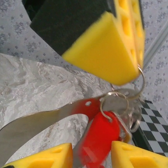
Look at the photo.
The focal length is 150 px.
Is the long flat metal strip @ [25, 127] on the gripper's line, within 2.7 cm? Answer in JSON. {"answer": false}
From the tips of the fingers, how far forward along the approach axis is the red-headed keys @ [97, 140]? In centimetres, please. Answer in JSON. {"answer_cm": 0.9}
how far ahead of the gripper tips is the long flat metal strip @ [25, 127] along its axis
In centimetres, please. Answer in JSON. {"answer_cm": 0.9}
